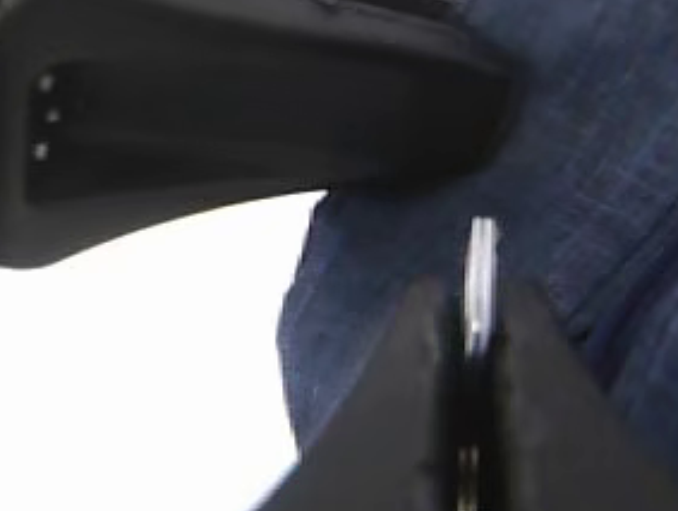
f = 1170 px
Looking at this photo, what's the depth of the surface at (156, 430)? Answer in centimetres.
41.6
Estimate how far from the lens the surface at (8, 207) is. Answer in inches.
8.1
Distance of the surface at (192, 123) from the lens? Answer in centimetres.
20.3
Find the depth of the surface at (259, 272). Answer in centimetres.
41.5
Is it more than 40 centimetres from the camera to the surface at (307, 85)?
No
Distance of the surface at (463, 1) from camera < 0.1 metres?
No
